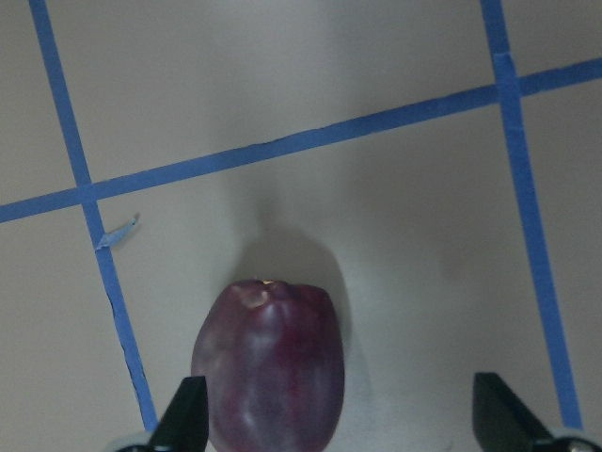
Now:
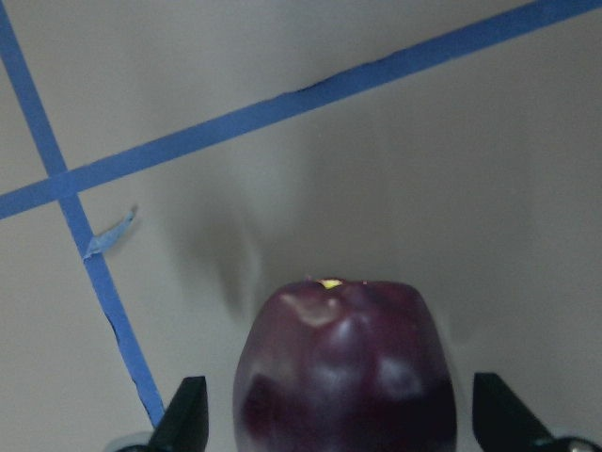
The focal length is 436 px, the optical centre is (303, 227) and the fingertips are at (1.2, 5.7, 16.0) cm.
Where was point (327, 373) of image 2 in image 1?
[254, 342]
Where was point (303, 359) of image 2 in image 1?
[239, 331]
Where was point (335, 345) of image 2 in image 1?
[261, 322]
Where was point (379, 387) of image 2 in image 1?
[290, 357]
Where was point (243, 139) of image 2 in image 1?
[221, 174]
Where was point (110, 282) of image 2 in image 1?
[113, 270]
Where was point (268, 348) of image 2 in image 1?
[221, 325]
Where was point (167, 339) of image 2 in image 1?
[151, 316]
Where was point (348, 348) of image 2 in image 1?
[270, 325]
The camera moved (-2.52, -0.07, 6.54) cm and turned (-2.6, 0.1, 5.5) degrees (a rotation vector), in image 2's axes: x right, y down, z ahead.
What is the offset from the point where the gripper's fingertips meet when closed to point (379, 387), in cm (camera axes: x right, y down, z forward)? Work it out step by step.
Match in image 1: (290, 357)
Lens distortion: small
Without the rotation = (290, 357) rotated by (2.6, -0.1, -5.5) degrees = (301, 336)
Parallax in x = 301 − 379 = -78 px
Pixels from centre = 301 − 303 = -2 px
Depth = (focal length × move right − pixels from centre × move ahead) ÷ parallax = (436 × (-2.52) − (-2) × 6.54) ÷ (-78) = (-1098.72 − (-13.08)) ÷ (-78) = -1085.64 ÷ (-78) = 13.9 cm
Right of the camera = (x − centre x) × depth ÷ focal length = (379 − 303) × 13.9 ÷ 436 = 2.4 cm
Down from the camera = (y − centre y) × depth ÷ focal length = (387 − 227) × 13.9 ÷ 436 = 5.1 cm
Offset = (right, down, depth) − fingertips = (2.4, 5.1, 13.9) − (1.2, 5.7, 16.0) = (1.2, -0.6, -2.1) cm
Between the fingers? yes
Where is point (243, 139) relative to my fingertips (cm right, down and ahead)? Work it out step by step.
Match in image 1: (221, 174)
Lens distortion: small
Without the rotation = (221, 174) rotated by (2.6, -0.1, -5.5) degrees = (214, 162)
Parallax in x = 214 − 243 = -29 px
Pixels from centre = 214 − 303 = -89 px
Depth = (focal length × move right − pixels from centre × move ahead) ÷ parallax = (436 × (-2.52) − (-89) × 6.54) ÷ (-29) = (-1098.72 − (-582.06)) ÷ (-29) = -516.66 ÷ (-29) = 17.8 cm
Right of the camera = (x − centre x) × depth ÷ focal length = (243 − 303) × 17.8 ÷ 436 = -2.4 cm
Down from the camera = (y − centre y) × depth ÷ focal length = (139 − 227) × 17.8 ÷ 436 = -3.6 cm
Offset = (right, down, depth) − fingertips = (-2.4, -3.6, 17.8) − (1.2, 5.7, 16.0) = (-3.6, -9.3, 1.8) cm
Between the fingers? no
